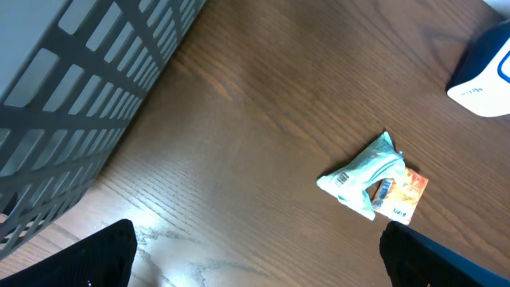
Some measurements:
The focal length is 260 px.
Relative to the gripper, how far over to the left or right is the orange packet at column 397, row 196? Right 0.195 m
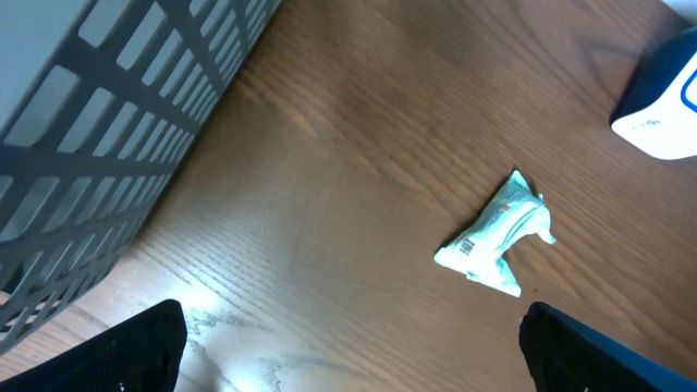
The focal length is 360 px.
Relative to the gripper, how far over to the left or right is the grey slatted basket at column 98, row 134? Left 0.103 m
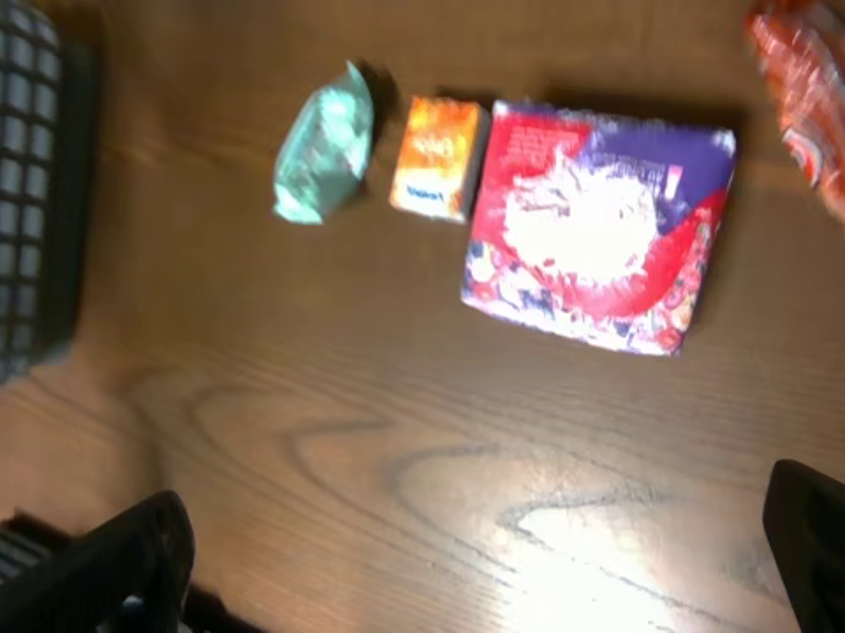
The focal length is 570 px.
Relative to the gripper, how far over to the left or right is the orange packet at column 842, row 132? Right 0.193 m
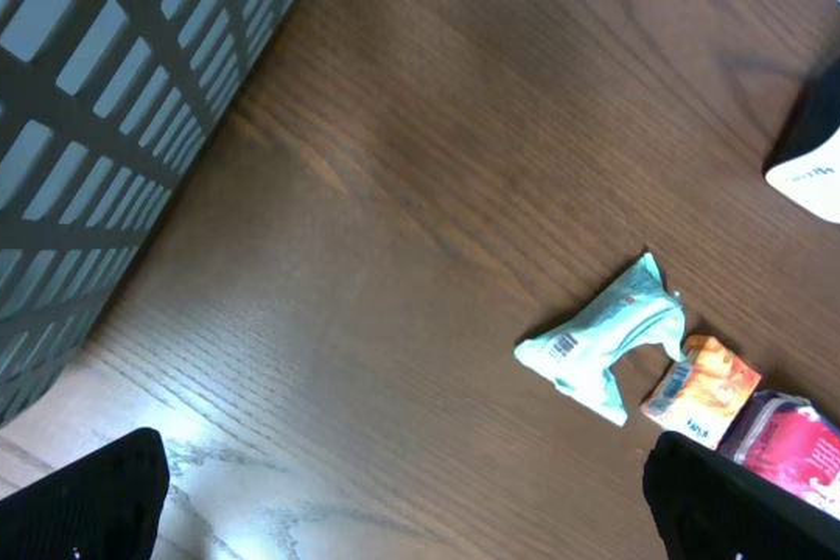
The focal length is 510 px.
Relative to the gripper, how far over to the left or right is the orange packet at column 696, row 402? Right 0.212 m
